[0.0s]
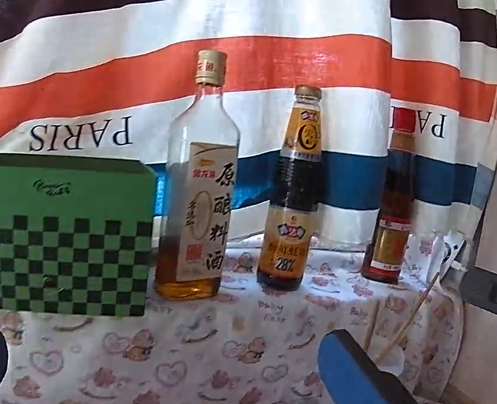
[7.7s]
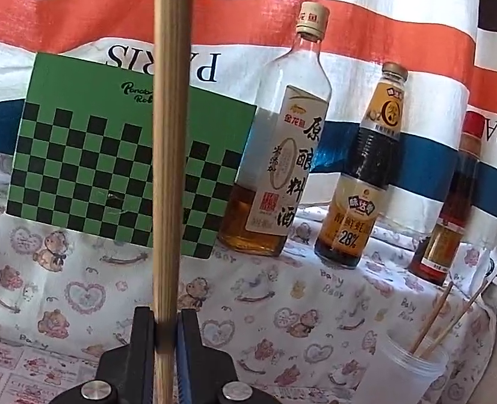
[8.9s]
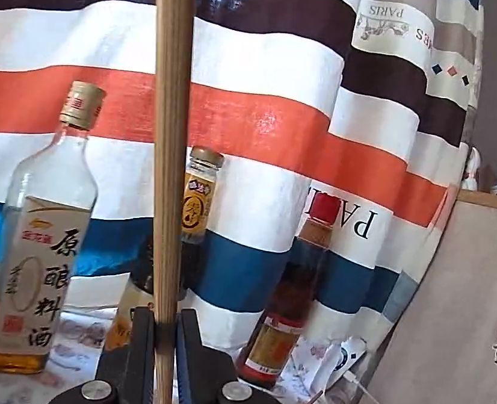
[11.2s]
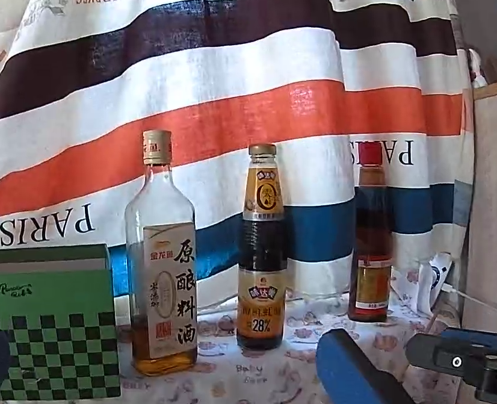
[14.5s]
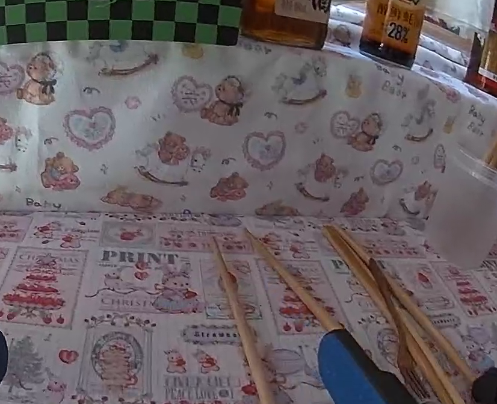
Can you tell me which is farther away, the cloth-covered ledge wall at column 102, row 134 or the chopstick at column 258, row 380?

the cloth-covered ledge wall

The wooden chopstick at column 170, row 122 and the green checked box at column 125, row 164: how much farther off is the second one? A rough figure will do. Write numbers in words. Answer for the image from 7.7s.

one hundred ninety-five millimetres

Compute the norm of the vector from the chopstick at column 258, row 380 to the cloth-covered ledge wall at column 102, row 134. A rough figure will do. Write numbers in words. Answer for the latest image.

one hundred ninety millimetres

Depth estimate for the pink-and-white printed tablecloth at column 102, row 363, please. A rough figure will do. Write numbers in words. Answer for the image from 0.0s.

three hundred twenty-five millimetres

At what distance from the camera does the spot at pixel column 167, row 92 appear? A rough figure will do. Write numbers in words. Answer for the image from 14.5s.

two hundred forty-three millimetres

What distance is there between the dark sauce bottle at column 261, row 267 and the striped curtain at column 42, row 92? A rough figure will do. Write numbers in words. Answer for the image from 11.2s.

three hundred ten millimetres

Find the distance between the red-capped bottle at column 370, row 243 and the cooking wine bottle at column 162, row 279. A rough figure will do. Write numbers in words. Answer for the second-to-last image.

three hundred three millimetres

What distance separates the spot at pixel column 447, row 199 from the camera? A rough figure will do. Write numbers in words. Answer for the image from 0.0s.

five hundred eleven millimetres

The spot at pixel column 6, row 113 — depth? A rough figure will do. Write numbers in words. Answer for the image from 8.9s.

two hundred seventy-one millimetres

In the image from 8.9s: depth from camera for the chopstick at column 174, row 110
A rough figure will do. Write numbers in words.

seventy millimetres

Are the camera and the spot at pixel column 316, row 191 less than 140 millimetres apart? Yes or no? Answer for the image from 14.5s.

no

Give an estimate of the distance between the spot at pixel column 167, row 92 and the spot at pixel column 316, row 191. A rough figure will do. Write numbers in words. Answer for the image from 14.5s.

one hundred fifty-six millimetres

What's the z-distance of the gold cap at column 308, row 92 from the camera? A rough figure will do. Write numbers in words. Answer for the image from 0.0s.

four hundred twenty-one millimetres

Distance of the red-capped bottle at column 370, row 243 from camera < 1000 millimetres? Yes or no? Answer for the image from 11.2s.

yes

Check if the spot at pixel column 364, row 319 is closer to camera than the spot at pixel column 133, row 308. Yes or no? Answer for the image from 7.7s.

no

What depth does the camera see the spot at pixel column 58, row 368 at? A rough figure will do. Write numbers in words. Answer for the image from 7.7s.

two hundred eighty-nine millimetres

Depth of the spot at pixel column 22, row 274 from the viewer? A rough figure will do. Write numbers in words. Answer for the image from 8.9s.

two hundred thirty-eight millimetres

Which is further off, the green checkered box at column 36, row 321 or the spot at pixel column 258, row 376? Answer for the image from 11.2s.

the spot at pixel column 258, row 376

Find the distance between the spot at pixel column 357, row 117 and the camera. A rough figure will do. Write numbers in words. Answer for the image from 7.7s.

four hundred twenty-eight millimetres

